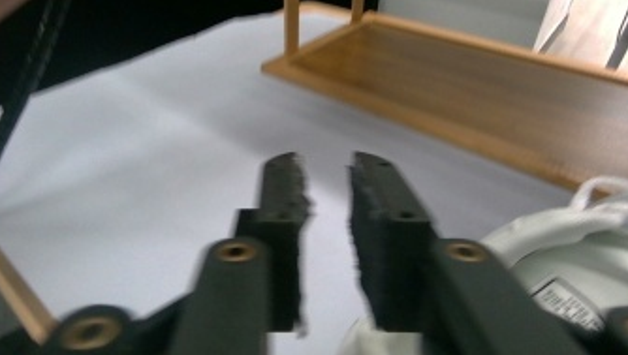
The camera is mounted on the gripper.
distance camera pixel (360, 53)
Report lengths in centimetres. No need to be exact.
49 cm.
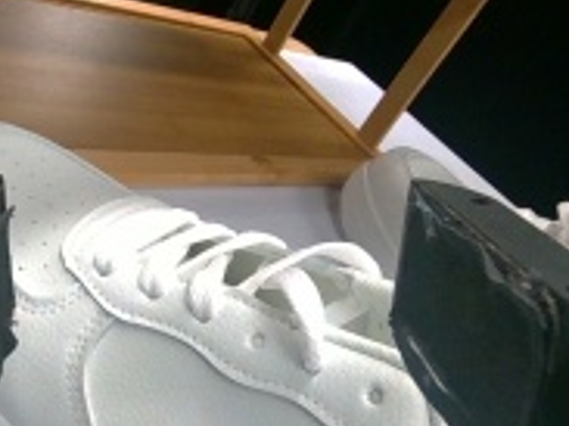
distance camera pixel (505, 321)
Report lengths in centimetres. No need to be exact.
9 cm.
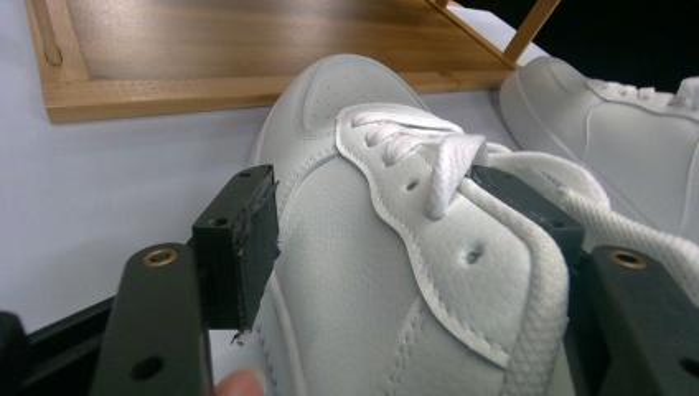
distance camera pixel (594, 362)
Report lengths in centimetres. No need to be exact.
7 cm.
